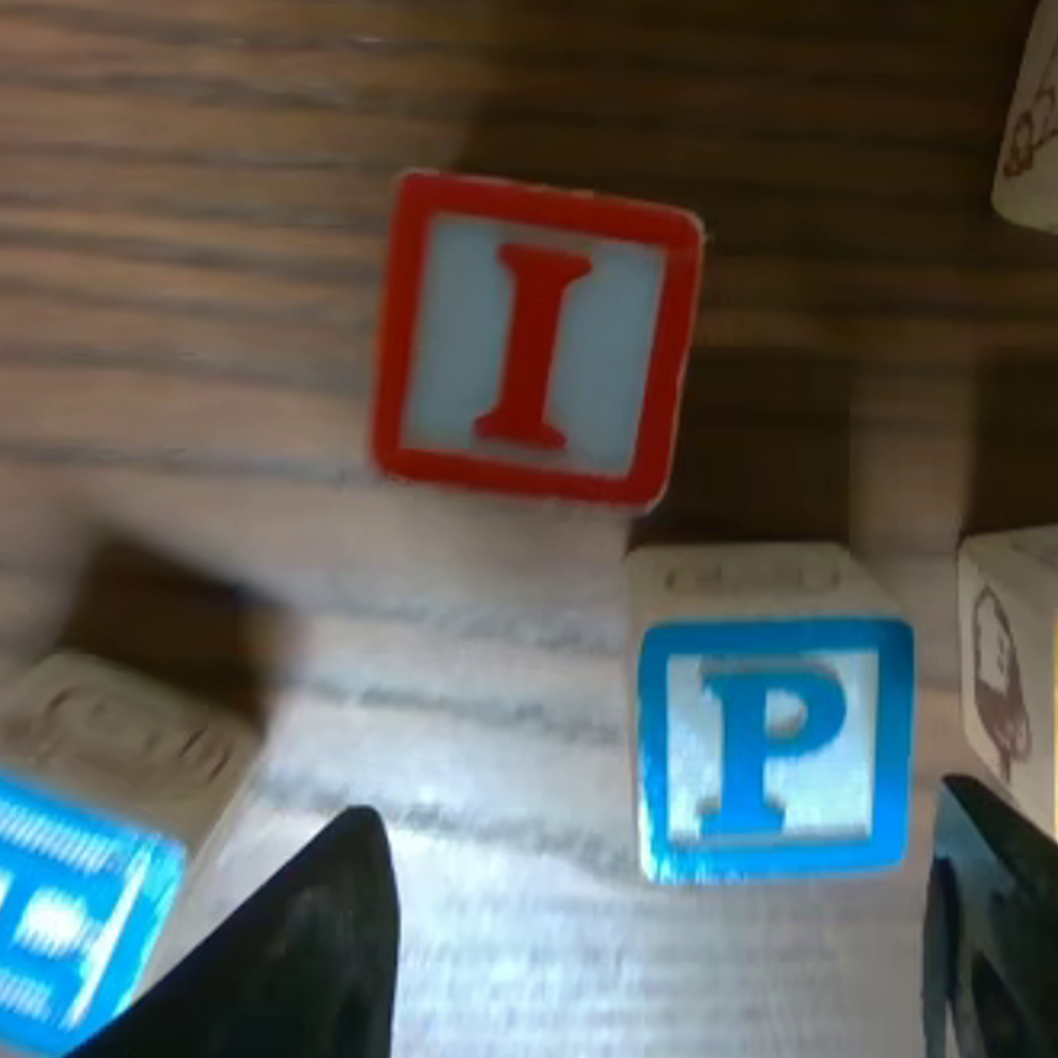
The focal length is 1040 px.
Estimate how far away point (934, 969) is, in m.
0.098
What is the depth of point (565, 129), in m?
0.127
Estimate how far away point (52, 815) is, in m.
0.110
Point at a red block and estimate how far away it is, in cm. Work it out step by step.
Location: (540, 274)
Edges: (383, 321), (683, 359)
Size in pixels = √((683 - 383)² + (359 - 321)²) = 302 px
True size ≈ 2.9 cm
Depth = focal length × true size / size in pixels = 1040 × 2.9 / 302 = 10.0 cm
